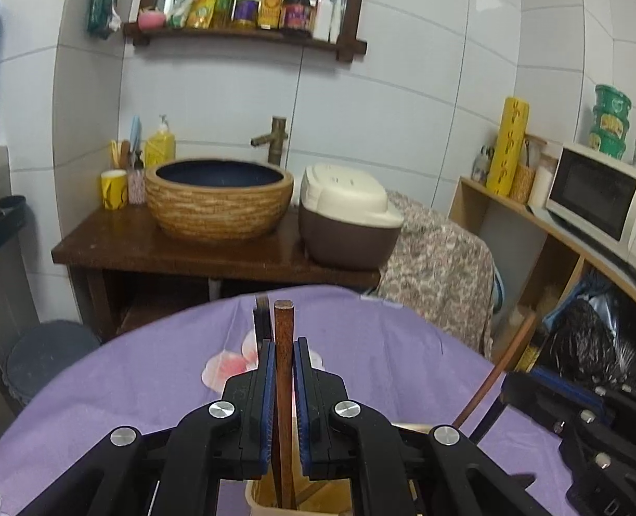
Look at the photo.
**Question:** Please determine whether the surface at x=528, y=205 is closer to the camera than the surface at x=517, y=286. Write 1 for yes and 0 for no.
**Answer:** 1

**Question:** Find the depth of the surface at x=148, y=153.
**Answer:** 84.6 centimeters

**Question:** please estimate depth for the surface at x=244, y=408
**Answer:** 7.9 centimeters

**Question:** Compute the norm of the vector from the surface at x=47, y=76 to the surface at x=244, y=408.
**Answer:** 79.7 centimeters

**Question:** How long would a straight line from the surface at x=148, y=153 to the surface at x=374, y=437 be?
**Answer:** 101.1 centimeters

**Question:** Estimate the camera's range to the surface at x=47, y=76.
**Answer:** 42.2 centimeters

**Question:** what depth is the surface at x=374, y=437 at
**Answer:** 6.6 centimeters

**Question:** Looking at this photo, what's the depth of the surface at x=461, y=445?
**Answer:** 6.0 centimeters

